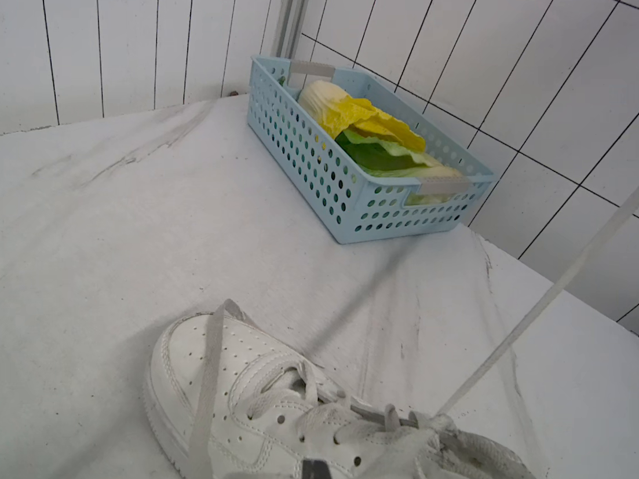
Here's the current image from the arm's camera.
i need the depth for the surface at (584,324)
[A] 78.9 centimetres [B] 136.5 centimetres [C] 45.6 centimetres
C
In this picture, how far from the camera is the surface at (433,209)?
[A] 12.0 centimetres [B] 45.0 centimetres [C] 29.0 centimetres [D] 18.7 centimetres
B
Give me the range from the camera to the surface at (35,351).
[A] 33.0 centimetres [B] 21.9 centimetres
B
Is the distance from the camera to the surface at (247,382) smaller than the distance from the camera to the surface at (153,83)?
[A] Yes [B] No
A
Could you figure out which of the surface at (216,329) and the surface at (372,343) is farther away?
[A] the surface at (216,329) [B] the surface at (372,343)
B
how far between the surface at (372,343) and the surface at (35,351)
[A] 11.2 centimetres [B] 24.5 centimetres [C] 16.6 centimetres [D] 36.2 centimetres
B
